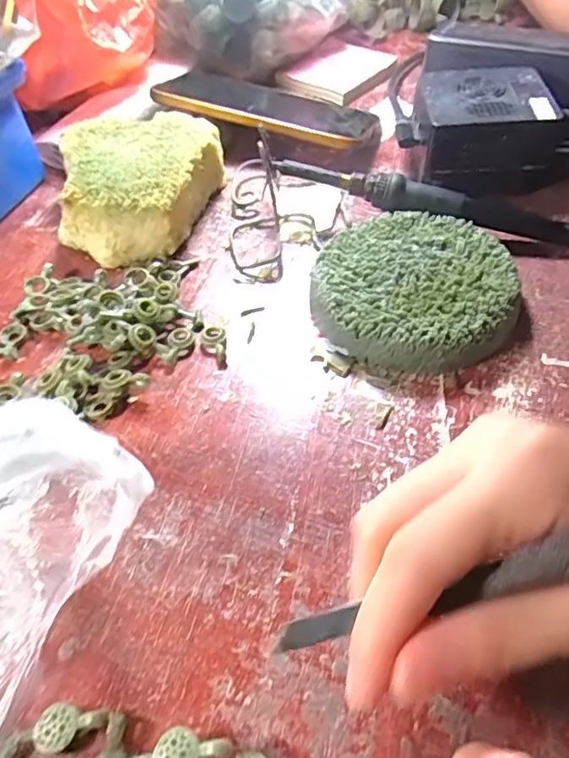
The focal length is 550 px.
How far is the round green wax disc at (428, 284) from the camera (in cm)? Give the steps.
Endpoints: (309, 293), (521, 293)
Real span ≈ 11.1 cm
Apparent span = 521 - 309 = 212 px
Depth = focal length · real span / apparent span = 550 · 11.1 / 212 = 28.8 cm
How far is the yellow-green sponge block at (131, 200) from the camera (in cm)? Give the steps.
Endpoints: (63, 183), (223, 183)
Real span ≈ 10.2 cm
Apparent span = 223 - 63 = 160 px
Depth = focal length · real span / apparent span = 550 · 10.2 / 160 = 35.1 cm
